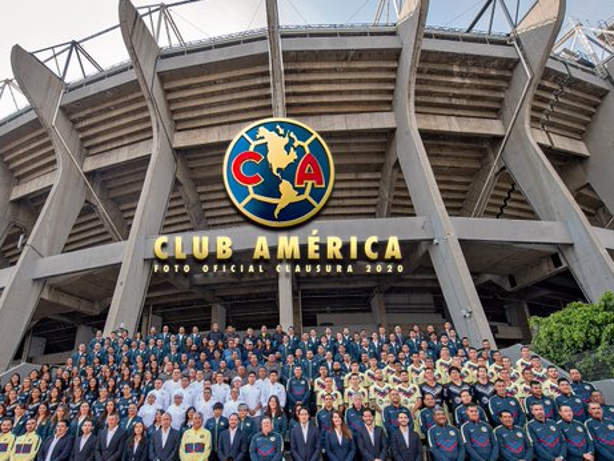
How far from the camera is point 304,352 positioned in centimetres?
1019

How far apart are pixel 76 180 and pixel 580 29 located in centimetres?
3359

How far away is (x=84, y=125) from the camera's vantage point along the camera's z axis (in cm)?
1758

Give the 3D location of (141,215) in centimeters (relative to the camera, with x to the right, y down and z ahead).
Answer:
(-695, -63, 1469)

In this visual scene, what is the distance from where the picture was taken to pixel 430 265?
20504 millimetres

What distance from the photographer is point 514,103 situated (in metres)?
18.1

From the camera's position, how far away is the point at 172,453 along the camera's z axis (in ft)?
16.4

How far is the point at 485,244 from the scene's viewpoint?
53.7ft

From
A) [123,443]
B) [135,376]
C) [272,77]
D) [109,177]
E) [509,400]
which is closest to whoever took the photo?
[123,443]

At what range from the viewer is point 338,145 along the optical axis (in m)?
18.6

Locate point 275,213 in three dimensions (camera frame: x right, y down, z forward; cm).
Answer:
(-137, -63, 1470)

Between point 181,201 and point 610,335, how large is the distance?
1807cm

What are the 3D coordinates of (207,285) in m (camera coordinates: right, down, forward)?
(-5.34, 2.94, 18.66)

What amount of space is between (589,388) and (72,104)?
20.9m

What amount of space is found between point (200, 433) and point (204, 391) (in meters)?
1.28

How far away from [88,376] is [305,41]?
15.0m

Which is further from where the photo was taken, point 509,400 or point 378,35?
point 378,35

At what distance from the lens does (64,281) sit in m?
16.0

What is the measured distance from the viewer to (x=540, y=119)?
2002 cm

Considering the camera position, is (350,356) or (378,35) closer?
(350,356)

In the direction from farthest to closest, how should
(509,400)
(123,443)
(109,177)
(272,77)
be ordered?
(109,177) > (272,77) > (509,400) > (123,443)

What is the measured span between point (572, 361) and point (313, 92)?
543 inches

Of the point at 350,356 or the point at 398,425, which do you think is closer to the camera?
the point at 398,425
